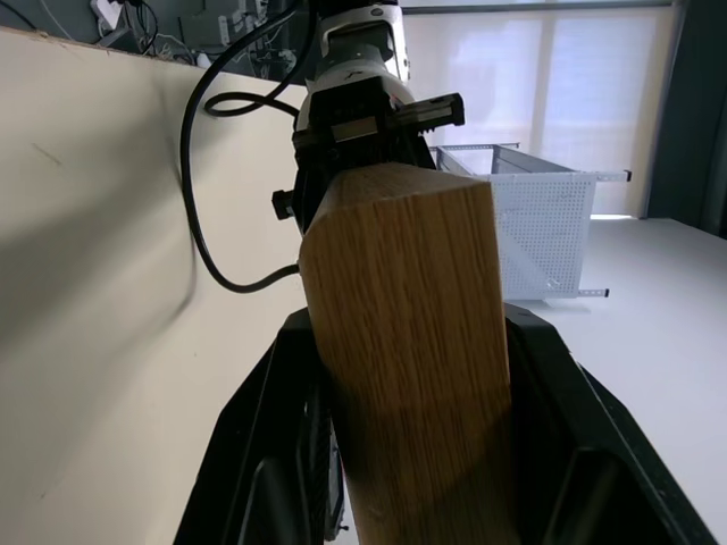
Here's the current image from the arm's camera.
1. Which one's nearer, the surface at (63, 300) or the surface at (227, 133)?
surface at (63, 300)
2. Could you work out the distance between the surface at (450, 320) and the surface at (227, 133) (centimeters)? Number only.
34.8
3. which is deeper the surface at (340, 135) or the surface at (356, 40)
surface at (356, 40)
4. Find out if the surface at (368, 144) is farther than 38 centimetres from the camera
no
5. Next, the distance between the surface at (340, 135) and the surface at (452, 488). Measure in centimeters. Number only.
14.0
